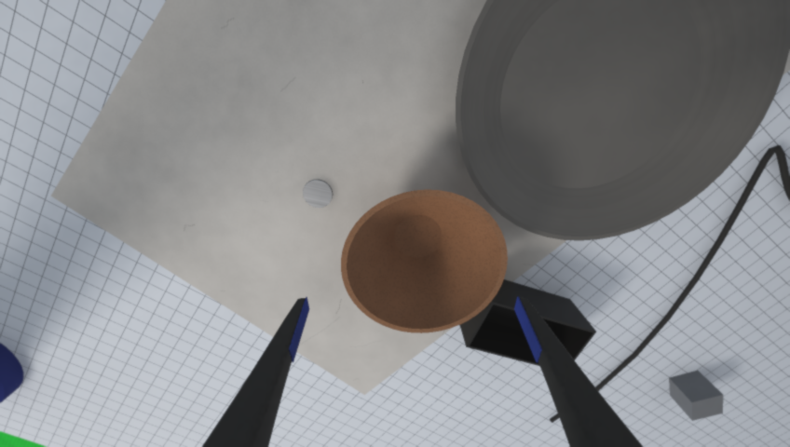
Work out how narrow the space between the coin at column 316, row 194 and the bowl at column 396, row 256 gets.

3.8cm.

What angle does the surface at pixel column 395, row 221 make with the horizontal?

47°.

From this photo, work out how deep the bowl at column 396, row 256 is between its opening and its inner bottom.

4.6cm.

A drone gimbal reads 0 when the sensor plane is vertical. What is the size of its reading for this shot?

66°.

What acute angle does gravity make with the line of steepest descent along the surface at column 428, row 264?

42°.

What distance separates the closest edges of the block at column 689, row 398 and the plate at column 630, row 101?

20.2cm.

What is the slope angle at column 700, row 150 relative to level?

32°.

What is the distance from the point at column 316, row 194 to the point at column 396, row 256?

7.7cm.

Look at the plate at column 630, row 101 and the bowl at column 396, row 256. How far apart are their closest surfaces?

1.4cm.

